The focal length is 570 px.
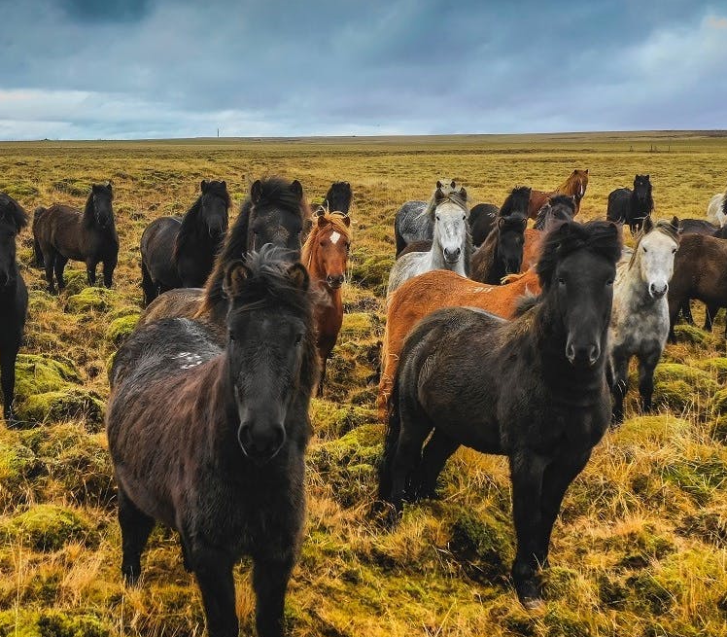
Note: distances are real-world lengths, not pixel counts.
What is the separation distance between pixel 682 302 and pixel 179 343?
990 centimetres

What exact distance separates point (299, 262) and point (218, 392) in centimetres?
73

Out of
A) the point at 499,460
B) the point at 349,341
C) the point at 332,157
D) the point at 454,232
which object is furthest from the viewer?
the point at 332,157

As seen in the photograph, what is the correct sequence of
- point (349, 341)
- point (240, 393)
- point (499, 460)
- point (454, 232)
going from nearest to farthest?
point (240, 393) → point (499, 460) → point (454, 232) → point (349, 341)

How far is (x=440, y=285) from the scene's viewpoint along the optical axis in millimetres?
6524

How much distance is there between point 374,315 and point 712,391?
5686 mm

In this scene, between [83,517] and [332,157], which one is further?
[332,157]

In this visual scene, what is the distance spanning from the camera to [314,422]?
20.4 ft

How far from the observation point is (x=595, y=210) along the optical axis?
26.5 m

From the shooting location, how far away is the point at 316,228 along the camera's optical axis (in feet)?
23.8

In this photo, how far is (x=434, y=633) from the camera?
3277 millimetres

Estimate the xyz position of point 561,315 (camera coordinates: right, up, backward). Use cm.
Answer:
(120, 2, -346)

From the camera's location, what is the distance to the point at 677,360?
9.14 meters

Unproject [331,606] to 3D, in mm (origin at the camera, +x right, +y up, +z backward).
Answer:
(-192, -1754, -3485)

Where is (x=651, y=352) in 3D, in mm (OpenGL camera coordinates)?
(3414, -403, -6729)

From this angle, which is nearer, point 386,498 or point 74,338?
point 386,498

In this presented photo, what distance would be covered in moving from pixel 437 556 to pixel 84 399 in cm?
422

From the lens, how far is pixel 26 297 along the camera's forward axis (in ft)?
23.1

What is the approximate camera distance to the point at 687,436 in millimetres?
5559

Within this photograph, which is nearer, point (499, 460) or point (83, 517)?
point (83, 517)

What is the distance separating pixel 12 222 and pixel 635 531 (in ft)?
23.3

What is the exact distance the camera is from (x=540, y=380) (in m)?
3.56

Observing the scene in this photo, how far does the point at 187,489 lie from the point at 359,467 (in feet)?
8.62
